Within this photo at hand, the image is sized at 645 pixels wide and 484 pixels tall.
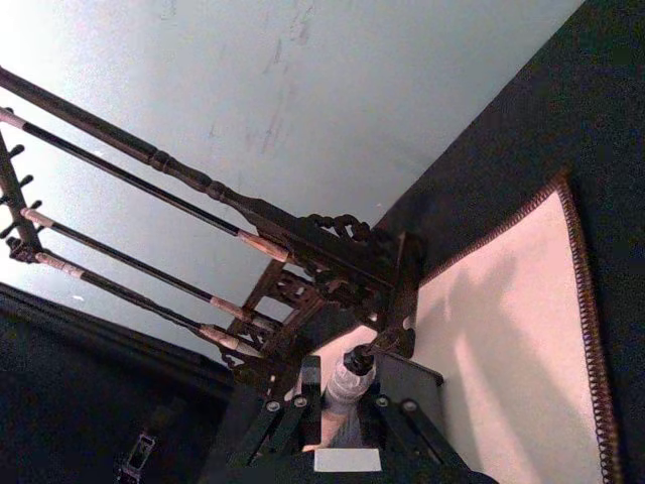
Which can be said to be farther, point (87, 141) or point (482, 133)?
point (87, 141)

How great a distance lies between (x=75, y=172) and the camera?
58.4 cm

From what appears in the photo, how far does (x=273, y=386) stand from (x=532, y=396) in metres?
0.365

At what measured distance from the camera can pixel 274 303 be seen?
2.449ft

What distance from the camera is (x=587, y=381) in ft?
0.462

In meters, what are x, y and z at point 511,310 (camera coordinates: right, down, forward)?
(0.093, 0.033, 0.193)

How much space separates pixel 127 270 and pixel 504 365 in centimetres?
79.0

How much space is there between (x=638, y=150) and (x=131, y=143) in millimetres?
273

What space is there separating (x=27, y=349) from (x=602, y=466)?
48.29 inches

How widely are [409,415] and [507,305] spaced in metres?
0.093

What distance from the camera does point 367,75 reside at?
351 millimetres

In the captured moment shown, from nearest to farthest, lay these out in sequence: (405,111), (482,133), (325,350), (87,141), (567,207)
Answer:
1. (567,207)
2. (482,133)
3. (405,111)
4. (325,350)
5. (87,141)

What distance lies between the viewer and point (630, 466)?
4.74 inches

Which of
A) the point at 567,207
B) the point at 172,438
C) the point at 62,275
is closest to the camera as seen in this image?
the point at 567,207

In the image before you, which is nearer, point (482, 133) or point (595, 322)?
point (595, 322)

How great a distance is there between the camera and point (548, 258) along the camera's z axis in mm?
184

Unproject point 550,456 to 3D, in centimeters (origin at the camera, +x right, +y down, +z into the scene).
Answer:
(8.3, 7.7, 14.2)

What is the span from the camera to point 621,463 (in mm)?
121

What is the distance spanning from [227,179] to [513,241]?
0.381 metres

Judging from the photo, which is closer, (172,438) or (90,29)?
(90,29)

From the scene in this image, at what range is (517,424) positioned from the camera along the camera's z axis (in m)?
0.161

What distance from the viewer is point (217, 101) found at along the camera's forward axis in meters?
0.416

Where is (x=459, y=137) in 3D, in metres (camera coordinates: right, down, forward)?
(0.128, -0.097, 0.364)
